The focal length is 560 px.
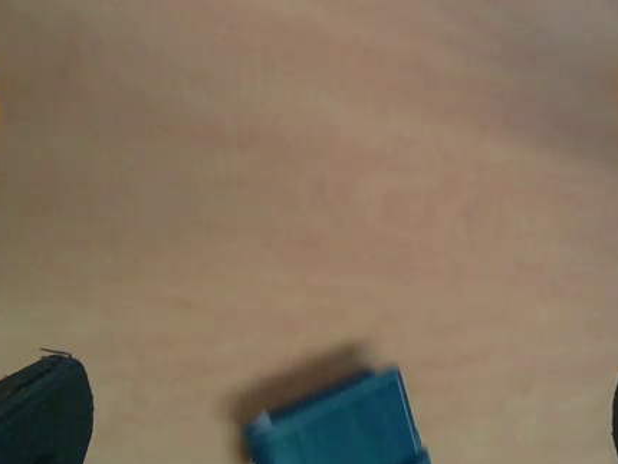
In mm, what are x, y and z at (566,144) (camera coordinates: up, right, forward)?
(68, 202, 424)

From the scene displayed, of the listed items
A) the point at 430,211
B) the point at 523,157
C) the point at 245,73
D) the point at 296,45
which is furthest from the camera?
the point at 523,157

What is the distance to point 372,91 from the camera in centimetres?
31.5

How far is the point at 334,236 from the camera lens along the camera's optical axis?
27.8 centimetres

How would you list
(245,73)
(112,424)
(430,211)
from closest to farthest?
(112,424), (245,73), (430,211)

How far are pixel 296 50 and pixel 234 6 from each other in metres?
0.038

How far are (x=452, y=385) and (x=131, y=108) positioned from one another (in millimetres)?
211

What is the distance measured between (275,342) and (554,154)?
0.277 metres

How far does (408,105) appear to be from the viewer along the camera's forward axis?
1.080 ft

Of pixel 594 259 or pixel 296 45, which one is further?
pixel 594 259

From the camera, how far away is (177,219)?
0.235m

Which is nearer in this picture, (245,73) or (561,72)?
(245,73)

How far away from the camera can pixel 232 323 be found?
0.239m

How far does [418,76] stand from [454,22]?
0.069 m

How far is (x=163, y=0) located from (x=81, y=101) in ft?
0.213

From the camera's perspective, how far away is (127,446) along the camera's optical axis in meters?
0.208

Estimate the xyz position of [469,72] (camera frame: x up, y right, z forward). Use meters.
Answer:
(0.109, 0.109, 0.371)

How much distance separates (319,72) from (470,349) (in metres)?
0.174

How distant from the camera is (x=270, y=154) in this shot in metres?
0.267

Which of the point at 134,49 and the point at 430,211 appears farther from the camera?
the point at 430,211

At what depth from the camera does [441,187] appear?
1.084ft

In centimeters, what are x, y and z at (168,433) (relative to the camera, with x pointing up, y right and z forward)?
(-7.4, -5.1, 21.6)

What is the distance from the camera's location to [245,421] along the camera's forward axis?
23.3 centimetres
